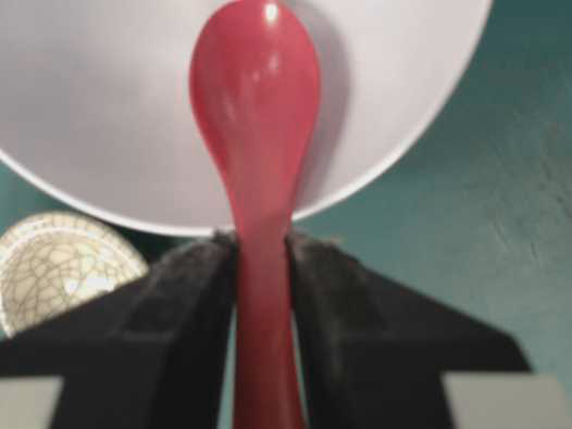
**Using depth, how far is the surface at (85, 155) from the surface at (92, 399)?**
149 millimeters

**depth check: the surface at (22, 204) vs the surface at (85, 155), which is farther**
the surface at (22, 204)

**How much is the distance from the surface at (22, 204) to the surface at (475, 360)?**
241 millimeters

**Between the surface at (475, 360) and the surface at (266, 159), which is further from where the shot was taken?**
the surface at (266, 159)

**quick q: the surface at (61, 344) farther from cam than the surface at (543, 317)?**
no

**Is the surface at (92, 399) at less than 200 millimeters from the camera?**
yes

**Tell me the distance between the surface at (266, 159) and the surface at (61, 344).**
97 millimeters

